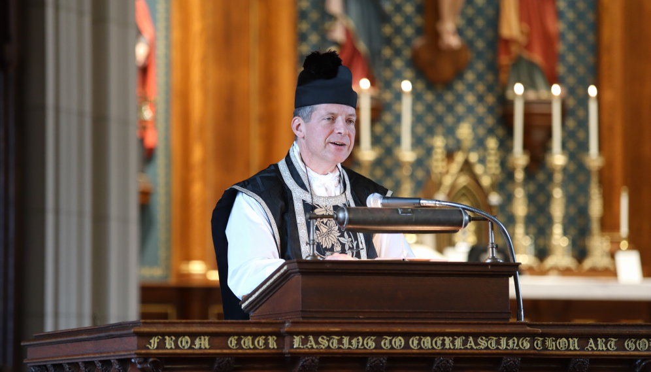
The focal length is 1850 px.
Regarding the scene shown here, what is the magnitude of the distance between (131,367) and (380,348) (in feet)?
1.98

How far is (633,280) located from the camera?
15469 mm

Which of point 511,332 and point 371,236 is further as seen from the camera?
point 371,236

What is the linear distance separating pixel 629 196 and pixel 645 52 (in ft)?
4.43

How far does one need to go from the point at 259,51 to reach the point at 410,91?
155 cm

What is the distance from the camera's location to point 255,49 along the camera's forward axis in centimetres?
1614

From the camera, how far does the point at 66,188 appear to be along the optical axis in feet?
33.9

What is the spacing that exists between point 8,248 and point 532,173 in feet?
26.2

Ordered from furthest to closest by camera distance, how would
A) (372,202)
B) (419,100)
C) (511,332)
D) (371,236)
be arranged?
(419,100) → (371,236) → (372,202) → (511,332)

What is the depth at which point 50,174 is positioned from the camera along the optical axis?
402 inches

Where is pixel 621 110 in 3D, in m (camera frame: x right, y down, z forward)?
(2.70, -0.69, 16.91)

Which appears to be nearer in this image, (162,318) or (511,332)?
(511,332)

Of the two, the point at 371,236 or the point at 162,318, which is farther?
the point at 162,318

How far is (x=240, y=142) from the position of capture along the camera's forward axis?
51.0ft

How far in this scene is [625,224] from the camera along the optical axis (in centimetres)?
1608

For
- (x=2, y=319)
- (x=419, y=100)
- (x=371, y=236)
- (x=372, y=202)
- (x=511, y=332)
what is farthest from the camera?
(x=419, y=100)

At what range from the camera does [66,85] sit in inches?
410

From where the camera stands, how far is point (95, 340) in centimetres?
487

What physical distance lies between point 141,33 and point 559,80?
14.0 feet

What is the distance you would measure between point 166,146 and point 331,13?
2020 millimetres

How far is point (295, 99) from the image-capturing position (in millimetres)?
7000

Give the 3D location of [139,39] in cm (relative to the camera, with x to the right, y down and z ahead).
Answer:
(-151, -119, 1509)

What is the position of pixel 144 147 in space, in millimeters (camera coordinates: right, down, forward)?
(-1500, -320, 15375)
